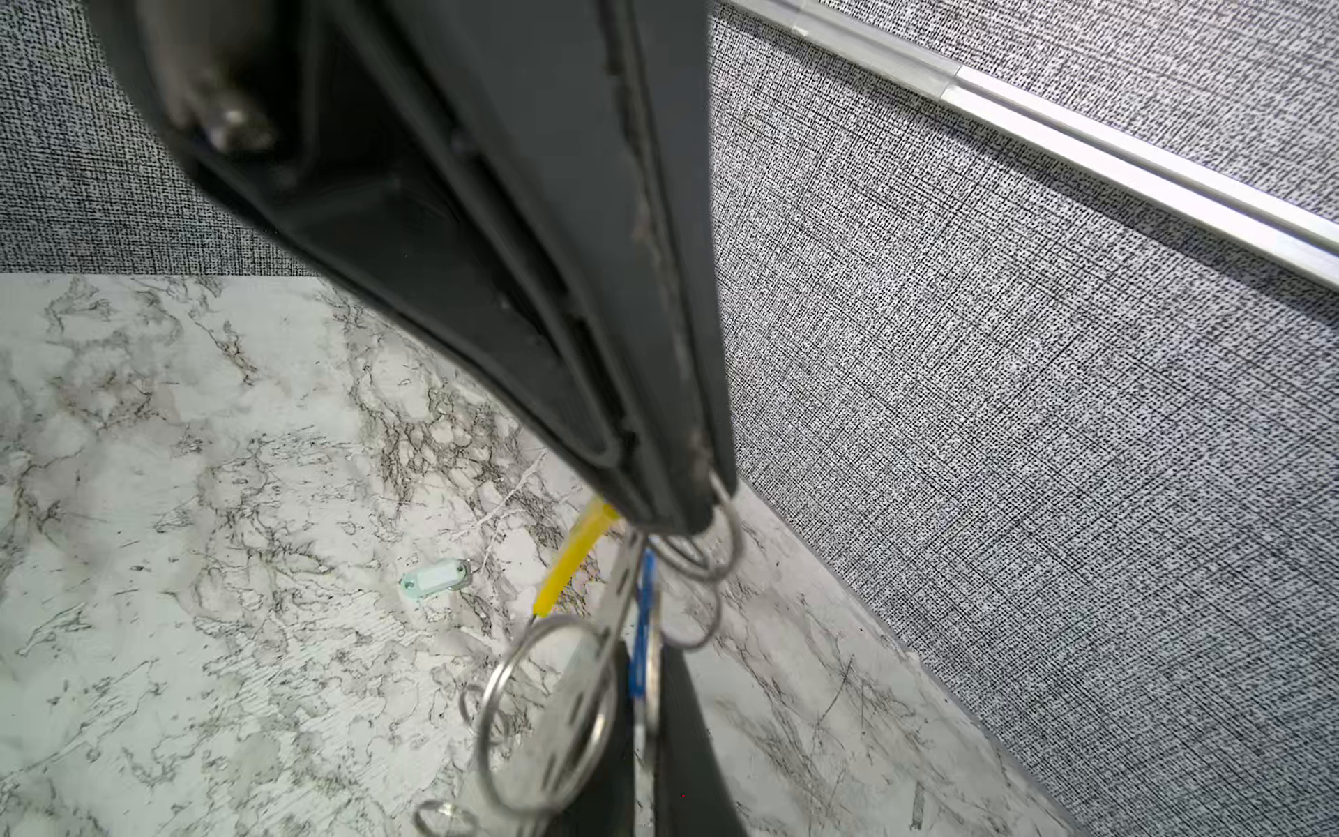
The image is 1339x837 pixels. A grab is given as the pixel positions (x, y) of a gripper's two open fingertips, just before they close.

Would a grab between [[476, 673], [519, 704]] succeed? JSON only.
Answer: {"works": true}

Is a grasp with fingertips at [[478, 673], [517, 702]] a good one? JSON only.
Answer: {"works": true}

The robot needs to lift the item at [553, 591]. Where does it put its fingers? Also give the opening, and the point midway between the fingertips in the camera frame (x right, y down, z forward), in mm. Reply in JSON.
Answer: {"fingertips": [[475, 680], [515, 709]], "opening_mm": 32, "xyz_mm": [-103, 184, 313]}

